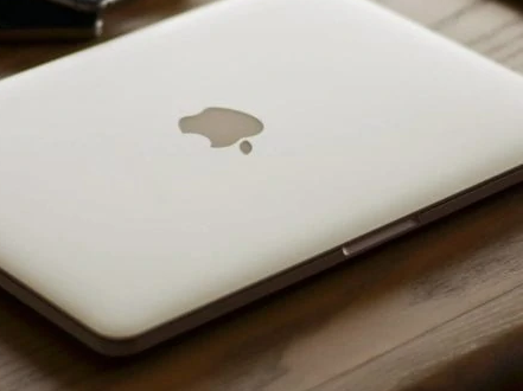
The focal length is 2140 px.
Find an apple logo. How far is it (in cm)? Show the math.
Position in the image: (223, 127)
Opposite edges: (179, 121), (261, 132)
Size in pixels = sqrt((261 - 179)^2 + (132 - 121)^2) = 83 px
Actual size: about 4.4 cm
Depth = focal length * actual size / size in pixels = 2140 * 4.4 / 83 = 113.4 cm
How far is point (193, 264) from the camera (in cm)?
103.5
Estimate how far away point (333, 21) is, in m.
1.228
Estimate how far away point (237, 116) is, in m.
1.137
